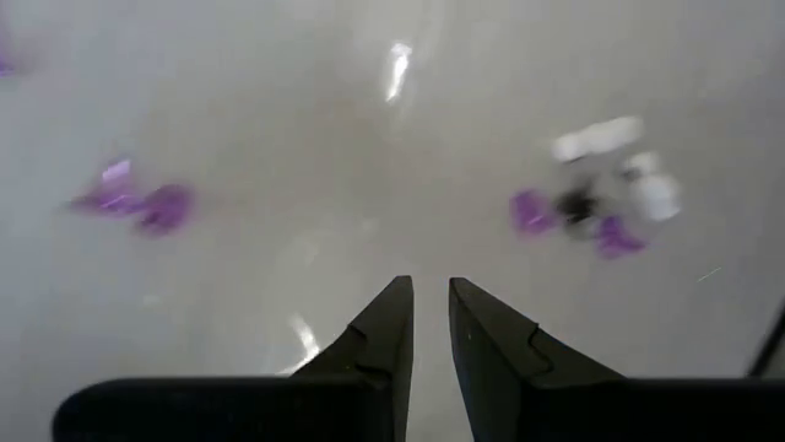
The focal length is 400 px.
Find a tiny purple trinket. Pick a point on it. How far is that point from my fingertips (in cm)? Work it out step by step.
Where the fingertips would meet: at (433, 294), depth ≈ 11.0 cm
Tiny purple trinket: at (530, 208), depth ≈ 19.4 cm
Ahead = object depth − fingertip depth = 19.4 − 11.0 = 8.4 cm
Right of the fingertips ≈ 5.6 cm
Down from the fingertips ≈ -2.7 cm
Total distance = √(ahead² + right² + down²) = √(8.4² + 5.6² + (-2.7)²) = 10.5 cm
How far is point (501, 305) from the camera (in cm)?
8.6
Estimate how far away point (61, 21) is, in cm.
14.1
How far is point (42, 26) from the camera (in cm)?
14.0
